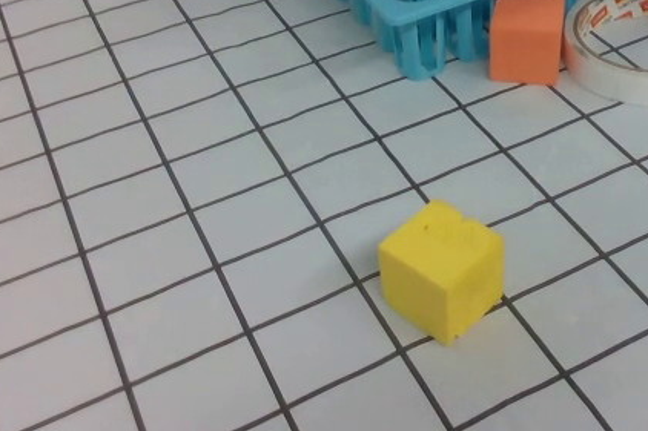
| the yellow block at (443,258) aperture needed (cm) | 4.9 |
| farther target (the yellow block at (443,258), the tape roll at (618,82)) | tape roll |
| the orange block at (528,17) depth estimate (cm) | 47.9 |
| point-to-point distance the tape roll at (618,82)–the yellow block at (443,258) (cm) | 17.2 |
